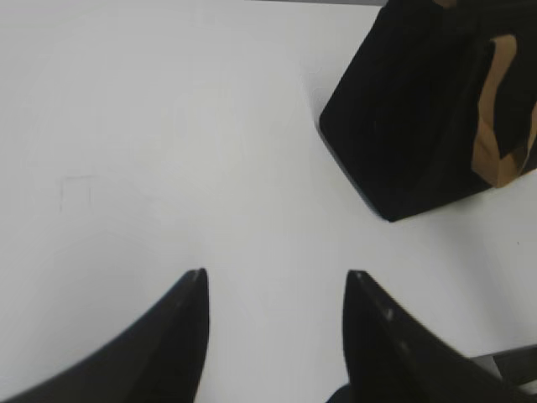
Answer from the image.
finger-to-bag at <419, 110> gap (centimeters): 27.4
